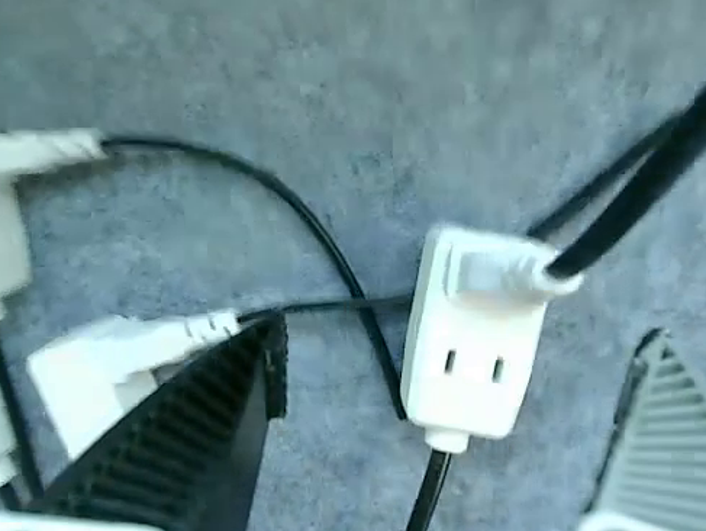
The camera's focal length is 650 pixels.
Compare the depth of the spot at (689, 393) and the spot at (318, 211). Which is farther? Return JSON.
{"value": "spot at (318, 211)"}
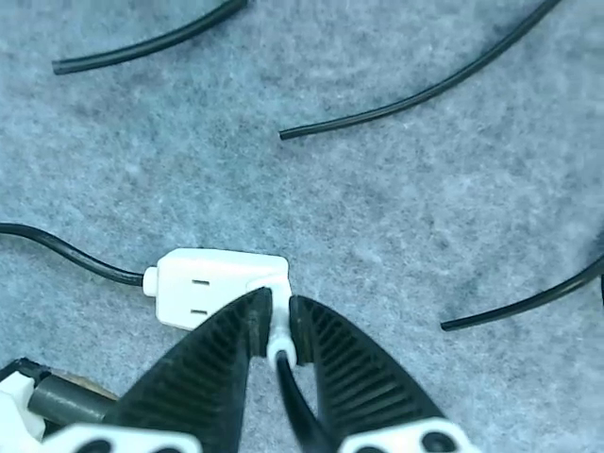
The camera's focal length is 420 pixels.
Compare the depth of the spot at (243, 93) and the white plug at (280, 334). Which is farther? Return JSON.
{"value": "spot at (243, 93)"}
